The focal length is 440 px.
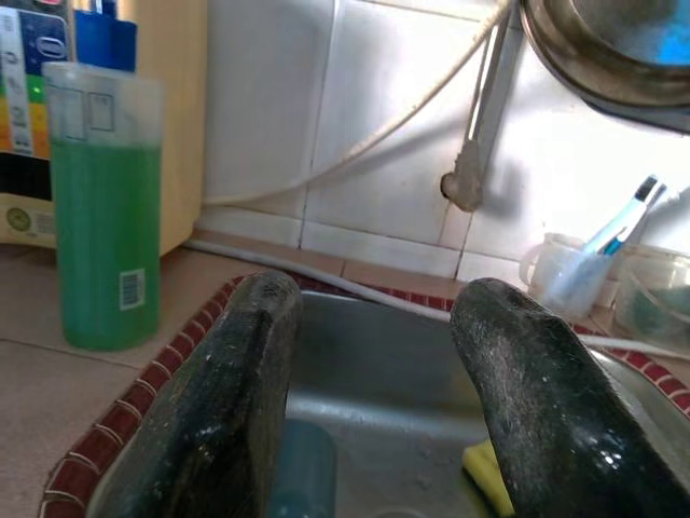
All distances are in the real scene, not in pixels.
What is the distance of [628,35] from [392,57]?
0.683 ft

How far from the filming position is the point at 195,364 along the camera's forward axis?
66 mm

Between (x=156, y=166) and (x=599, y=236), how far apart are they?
0.407 meters

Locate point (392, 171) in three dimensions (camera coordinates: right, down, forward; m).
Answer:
(0.051, -0.096, 0.484)

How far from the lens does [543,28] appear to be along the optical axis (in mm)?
406

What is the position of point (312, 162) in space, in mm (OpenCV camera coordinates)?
(-39, -106, 486)

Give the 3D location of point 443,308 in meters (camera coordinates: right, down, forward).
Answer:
(0.099, 0.052, 0.446)

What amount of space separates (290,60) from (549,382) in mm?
457

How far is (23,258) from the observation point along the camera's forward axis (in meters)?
0.375

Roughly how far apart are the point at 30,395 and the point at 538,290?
44.8 cm

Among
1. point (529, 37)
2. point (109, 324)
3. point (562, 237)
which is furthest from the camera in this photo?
point (562, 237)

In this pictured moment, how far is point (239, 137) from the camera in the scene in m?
0.481

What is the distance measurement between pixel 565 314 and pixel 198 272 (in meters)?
0.377

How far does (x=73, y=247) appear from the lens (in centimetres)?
25.5

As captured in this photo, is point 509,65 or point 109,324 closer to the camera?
point 109,324

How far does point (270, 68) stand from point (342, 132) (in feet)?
0.327

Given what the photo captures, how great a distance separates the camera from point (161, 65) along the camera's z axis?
32.4 cm

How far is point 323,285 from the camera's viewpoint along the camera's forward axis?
0.451 meters

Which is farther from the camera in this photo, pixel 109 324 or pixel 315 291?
pixel 315 291

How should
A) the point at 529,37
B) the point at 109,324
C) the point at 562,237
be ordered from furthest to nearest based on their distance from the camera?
1. the point at 562,237
2. the point at 529,37
3. the point at 109,324

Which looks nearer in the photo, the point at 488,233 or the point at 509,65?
the point at 509,65

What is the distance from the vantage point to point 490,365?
0.086 m

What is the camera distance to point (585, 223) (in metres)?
0.489
